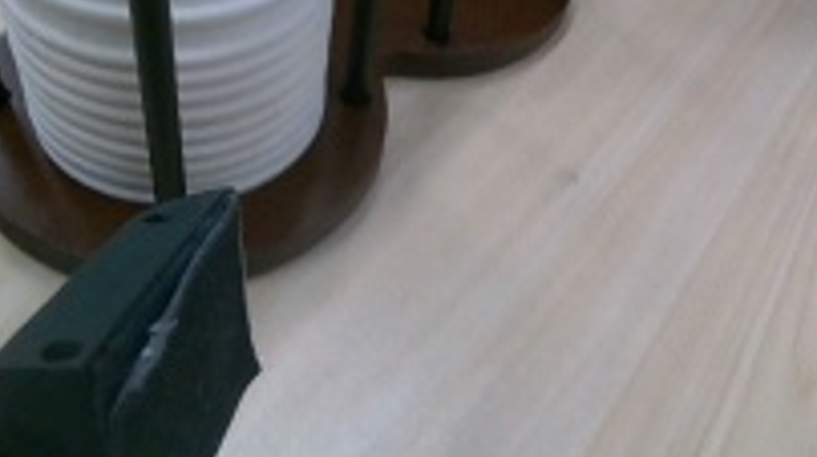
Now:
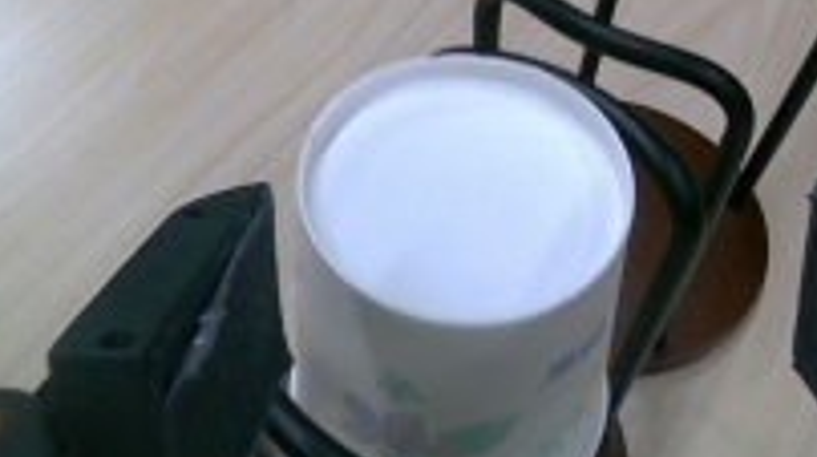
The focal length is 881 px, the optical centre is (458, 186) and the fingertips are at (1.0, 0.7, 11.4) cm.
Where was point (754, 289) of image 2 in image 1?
[551, 12]
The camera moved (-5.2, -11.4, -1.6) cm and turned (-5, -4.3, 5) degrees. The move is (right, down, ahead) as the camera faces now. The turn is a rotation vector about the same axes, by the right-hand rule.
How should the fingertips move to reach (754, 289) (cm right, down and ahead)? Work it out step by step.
Same point in image 1: (551, 12)
Lens distortion: small
Corrected for the turn = (551, 12) rotated by (5, 4.3, -5) degrees = (602, -82)
Disparity in y = -82 - 289 = -371 px
Pixels from centre = -82 - 186 = -268 px
Depth = (focal length · move down - pixels from centre · move ahead) / disparity = (881 · (-11.4) - (-268) · (-1.6)) / (-371) = (-10043.4 - 428.8) / (-371) = -10472.2 / (-371) = 28.2 cm
Right of the camera = (x - centre x) · depth / focal length = (754 - 458) · 28.2 / 881 = 9.5 cm
Down from the camera = (y - centre y) · depth / focal length = (289 - 186) · 28.2 / 881 = 3.3 cm
Offset = (right, down, depth) - fingertips = (9.5, 3.3, 28.2) - (1.0, 0.7, 11.4) = (8.5, 2.6, 16.8) cm
If I closed now, would that point be between the fingertips? no
